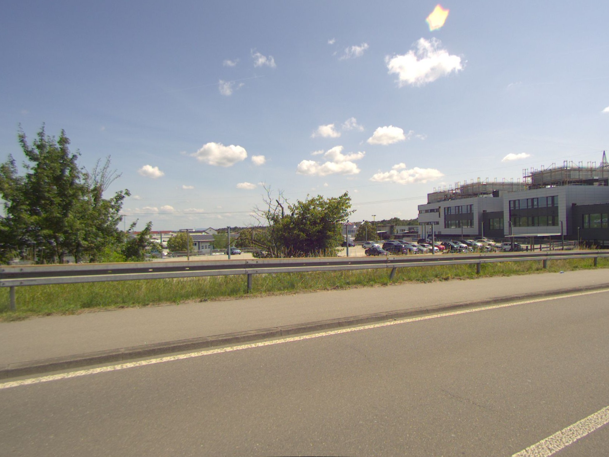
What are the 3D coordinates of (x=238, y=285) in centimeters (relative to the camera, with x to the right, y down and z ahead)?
(-144, 120, 826)

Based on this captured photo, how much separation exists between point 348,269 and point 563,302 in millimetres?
4910

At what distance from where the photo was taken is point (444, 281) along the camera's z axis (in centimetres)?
1004

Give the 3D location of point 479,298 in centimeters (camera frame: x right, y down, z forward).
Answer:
(367, 140, 778)

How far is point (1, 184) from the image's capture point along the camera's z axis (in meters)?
8.63

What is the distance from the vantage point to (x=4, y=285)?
602cm

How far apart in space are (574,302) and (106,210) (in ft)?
37.1

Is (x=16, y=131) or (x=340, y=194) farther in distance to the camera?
(x=340, y=194)

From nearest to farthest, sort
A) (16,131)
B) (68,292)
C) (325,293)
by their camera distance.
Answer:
1. (68,292)
2. (325,293)
3. (16,131)

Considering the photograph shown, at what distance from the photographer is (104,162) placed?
10.1m

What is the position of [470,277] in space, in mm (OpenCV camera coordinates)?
(4903, 1397, 10963)

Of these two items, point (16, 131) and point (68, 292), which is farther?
point (16, 131)

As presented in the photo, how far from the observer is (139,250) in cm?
1077

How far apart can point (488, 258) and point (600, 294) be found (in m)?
3.70

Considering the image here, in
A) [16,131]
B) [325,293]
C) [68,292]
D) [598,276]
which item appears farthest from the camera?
[598,276]

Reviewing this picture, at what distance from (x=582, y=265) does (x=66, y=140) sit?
60.9 feet

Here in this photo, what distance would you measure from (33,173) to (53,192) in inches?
32.5

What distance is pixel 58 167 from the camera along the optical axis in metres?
8.61

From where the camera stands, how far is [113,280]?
7.45 meters

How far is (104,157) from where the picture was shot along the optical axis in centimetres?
963

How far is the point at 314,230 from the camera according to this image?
11576 mm

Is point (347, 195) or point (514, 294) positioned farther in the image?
point (347, 195)

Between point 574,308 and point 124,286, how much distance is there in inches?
346
